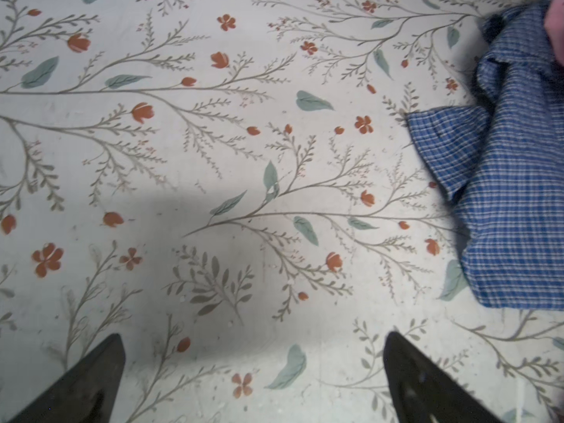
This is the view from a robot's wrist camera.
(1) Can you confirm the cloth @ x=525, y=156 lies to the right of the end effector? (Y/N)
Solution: Y
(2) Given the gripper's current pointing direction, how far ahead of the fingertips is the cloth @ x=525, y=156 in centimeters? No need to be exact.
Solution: 12
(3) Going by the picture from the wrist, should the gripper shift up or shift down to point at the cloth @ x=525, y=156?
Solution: up
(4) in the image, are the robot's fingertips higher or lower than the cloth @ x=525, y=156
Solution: lower
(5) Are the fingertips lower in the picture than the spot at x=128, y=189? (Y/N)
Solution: Y
